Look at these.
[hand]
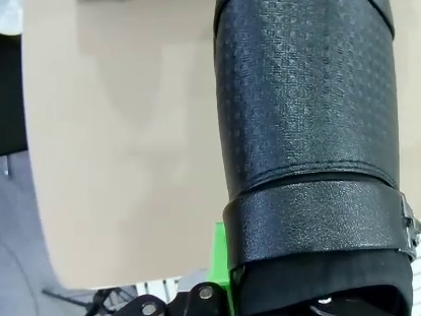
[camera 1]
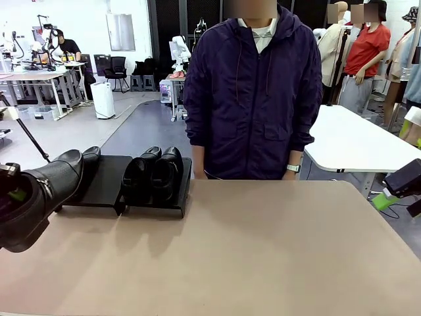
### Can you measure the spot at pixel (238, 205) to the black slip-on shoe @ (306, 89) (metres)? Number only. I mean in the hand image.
0.041

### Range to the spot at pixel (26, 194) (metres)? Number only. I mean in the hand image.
1.315

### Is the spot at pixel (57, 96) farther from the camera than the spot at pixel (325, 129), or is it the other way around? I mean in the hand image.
spot at pixel (57, 96)

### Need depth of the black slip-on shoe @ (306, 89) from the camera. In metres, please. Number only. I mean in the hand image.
0.109

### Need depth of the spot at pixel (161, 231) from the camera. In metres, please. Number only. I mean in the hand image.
0.416

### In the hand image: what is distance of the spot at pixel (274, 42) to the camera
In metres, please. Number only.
0.113

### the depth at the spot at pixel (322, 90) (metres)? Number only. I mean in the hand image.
0.108

